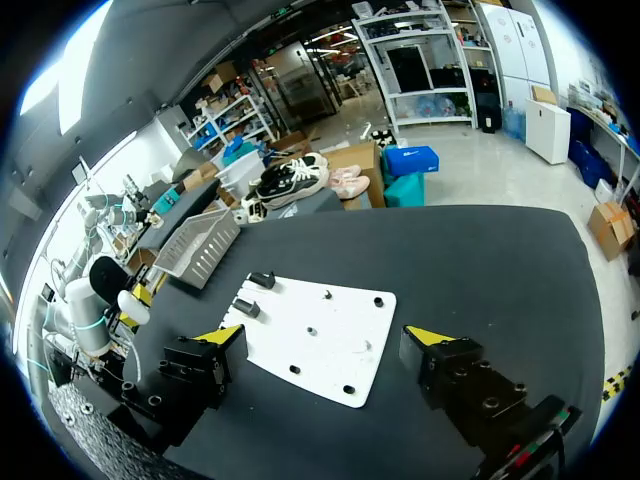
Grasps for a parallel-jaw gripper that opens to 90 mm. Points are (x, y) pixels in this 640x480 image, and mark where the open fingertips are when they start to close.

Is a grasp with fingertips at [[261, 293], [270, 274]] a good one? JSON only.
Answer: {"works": true}

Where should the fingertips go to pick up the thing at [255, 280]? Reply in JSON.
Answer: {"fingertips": [[255, 293], [267, 272]]}

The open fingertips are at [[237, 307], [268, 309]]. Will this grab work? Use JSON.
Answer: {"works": true}

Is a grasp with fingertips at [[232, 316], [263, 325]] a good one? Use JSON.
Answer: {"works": false, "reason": "slips"}

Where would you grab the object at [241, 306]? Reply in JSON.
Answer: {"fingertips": [[240, 322], [255, 297]]}

